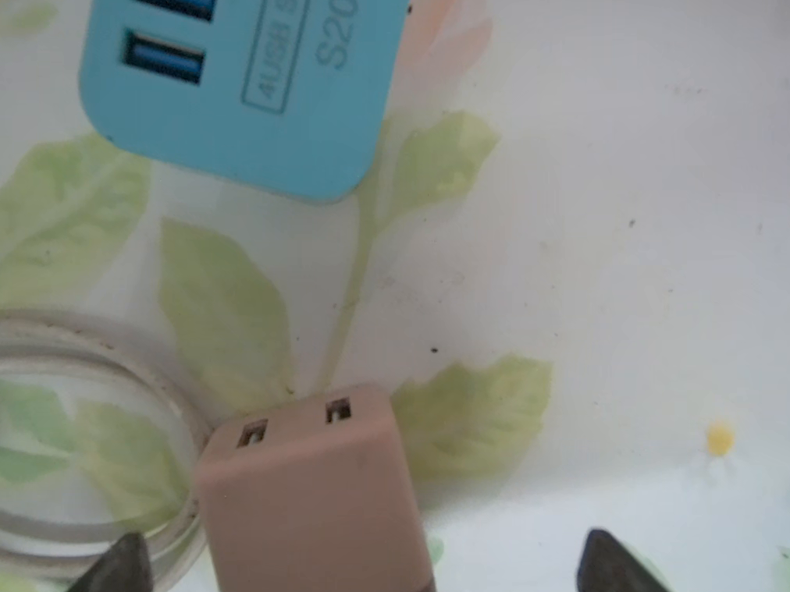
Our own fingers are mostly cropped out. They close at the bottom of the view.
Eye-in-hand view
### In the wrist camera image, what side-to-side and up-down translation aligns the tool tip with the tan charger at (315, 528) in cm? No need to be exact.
1 centimeter left and 0 centimeters up in the gripper's own frame.

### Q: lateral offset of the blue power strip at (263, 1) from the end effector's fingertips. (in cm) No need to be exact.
Roughly 2 centimeters left for the blue power strip at (263, 1).

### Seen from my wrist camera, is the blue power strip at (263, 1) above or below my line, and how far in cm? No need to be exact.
9 centimeters up.

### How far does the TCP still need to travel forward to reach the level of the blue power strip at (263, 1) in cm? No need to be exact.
Something like 3 centimeters.

